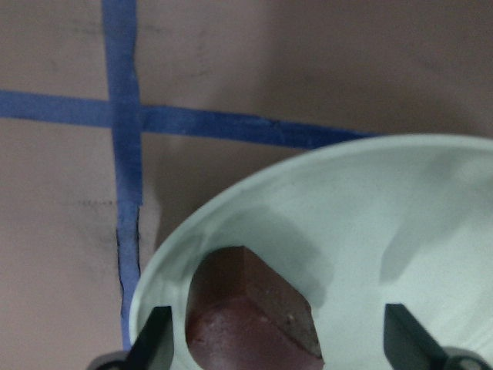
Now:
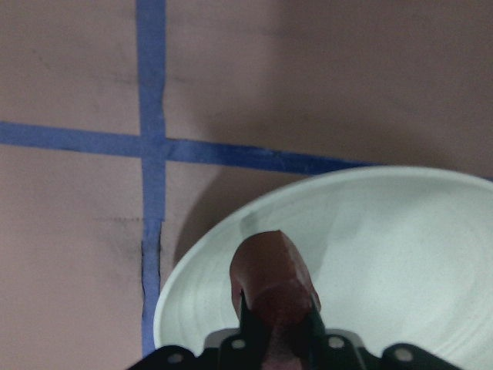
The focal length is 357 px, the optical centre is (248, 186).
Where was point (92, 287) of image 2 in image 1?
[63, 282]
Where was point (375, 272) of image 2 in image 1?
[388, 265]
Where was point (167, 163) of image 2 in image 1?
[143, 134]
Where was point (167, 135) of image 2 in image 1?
[142, 100]
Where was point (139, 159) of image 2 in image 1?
[108, 130]
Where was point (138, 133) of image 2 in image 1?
[106, 98]
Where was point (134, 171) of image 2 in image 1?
[104, 145]
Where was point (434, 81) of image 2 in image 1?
[469, 30]
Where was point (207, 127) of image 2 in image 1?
[190, 90]
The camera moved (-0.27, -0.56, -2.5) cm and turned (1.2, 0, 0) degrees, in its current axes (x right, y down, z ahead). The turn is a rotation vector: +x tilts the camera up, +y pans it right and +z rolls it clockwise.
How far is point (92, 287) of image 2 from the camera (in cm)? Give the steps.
Same point in image 1: (63, 282)
Lens distortion: small
With the camera's turn undone = (63, 282) rotated by (-1.2, 0, 0) degrees = (62, 290)
Disparity in x = 62 - 92 = -30 px
Pixels from centre = 62 - 248 = -186 px
Depth = (focal length * move right - pixels from centre * move ahead) / disparity = (357 * (-0.27) - (-186) * (-2.5)) / (-30) = (-96.39 - 465) / (-30) = -561.39 / (-30) = 18.7 cm
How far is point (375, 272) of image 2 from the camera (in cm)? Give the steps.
Same point in image 1: (388, 265)
Lens distortion: small
With the camera's turn undone = (388, 265) rotated by (-1.2, 0, 0) degrees = (389, 273)
Disparity in x = 389 - 375 = 14 px
Pixels from centre = 389 - 248 = 141 px
Depth = (focal length * move right - pixels from centre * move ahead) / disparity = (357 * (-0.27) - 141 * (-2.5)) / 14 = (-96.39 - (-352.5)) / 14 = 256.11 / 14 = 18.3 cm
